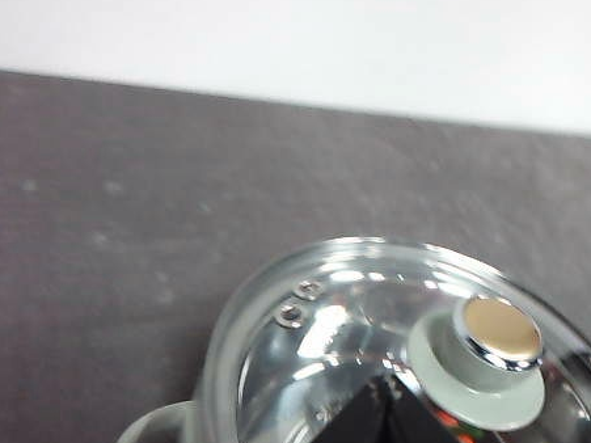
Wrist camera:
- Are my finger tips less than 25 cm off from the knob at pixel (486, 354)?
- yes
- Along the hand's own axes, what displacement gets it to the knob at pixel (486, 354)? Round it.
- 4 cm right, 5 cm down, 11 cm forward
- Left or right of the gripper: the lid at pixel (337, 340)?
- left
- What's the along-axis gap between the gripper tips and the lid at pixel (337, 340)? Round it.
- 21 cm
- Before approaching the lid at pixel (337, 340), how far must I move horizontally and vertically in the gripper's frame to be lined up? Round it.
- 3 cm left, 9 cm down
